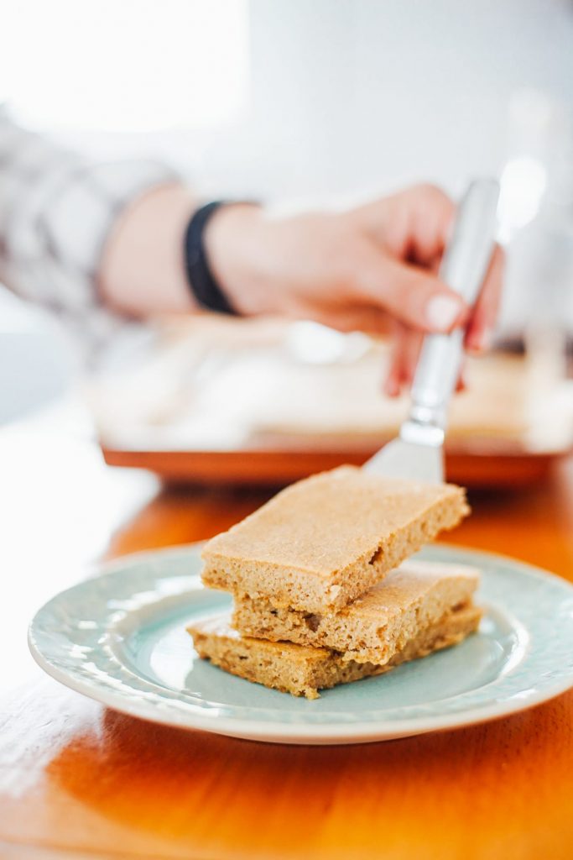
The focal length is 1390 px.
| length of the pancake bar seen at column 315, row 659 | 10.3 centimeters. |
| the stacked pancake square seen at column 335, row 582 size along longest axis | 11.3 centimeters. |
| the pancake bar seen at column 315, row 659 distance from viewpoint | 50.0 centimeters. |
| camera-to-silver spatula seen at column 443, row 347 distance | 66.7 centimeters. |
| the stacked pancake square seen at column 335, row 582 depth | 50.0 centimeters. |
